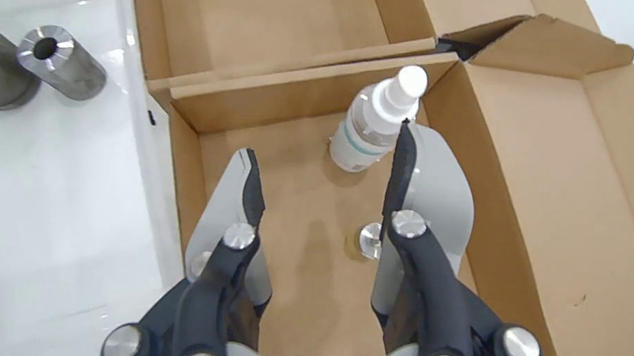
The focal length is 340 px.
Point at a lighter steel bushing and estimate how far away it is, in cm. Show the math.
Pixel: (59, 63)
Endpoints: (47, 83), (78, 42)
Size in the image = sqrt((78 - 47)^2 + (83 - 42)^2) = 51 px
Physical size: about 3.7 cm
Distance from the camera = focal length * physical size / size in the image = 340 * 3.7 / 51 = 24.7 cm
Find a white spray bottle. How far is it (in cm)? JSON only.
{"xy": [373, 125], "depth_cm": 19.1}
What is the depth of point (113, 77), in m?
0.28
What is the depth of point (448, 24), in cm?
26.9
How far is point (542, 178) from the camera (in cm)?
26.1
